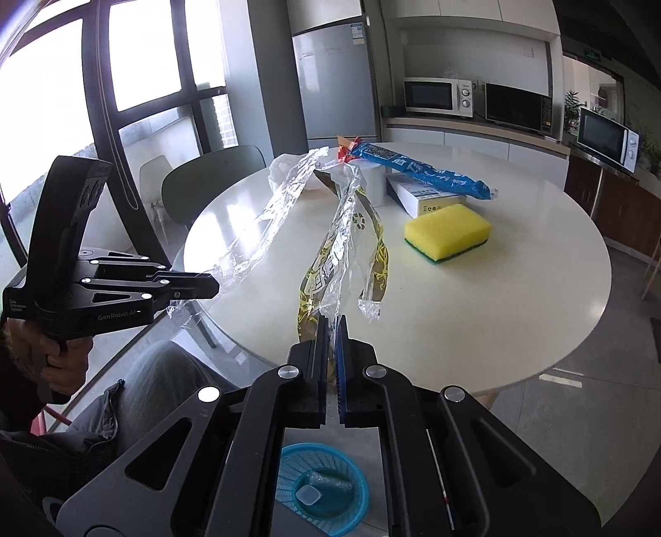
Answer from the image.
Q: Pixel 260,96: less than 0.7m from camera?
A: no
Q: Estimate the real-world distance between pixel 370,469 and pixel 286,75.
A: 2.15m
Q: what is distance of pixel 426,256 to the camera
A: 0.26m
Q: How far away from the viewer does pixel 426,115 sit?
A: 1.30m
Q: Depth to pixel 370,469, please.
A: 0.59m
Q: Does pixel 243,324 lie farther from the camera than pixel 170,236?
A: no
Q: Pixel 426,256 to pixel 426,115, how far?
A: 1.45m
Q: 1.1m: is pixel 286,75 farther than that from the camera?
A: yes
